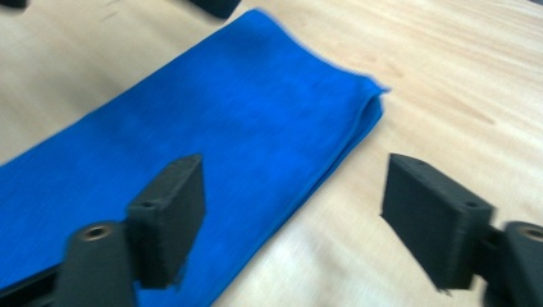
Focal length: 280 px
So how far away from us is the point at <33, 127> in this picture?
=> 19.5 centimetres
Can you tell how far the point at <497, 78> is from the camera?
=> 22.3 centimetres
The point at <305, 41> is less than 50 centimetres from camera, true?
=> yep
